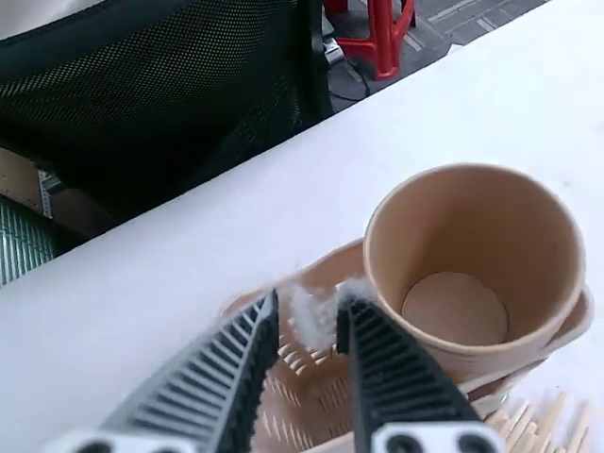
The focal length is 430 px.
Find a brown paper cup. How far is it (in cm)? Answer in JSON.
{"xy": [475, 257], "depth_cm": 22.3}
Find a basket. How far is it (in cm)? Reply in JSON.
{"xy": [319, 406], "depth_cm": 30.0}
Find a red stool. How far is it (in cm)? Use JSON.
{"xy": [380, 47], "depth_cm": 135.9}
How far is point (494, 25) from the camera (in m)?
1.484
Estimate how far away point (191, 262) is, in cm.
40.2
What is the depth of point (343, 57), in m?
0.692
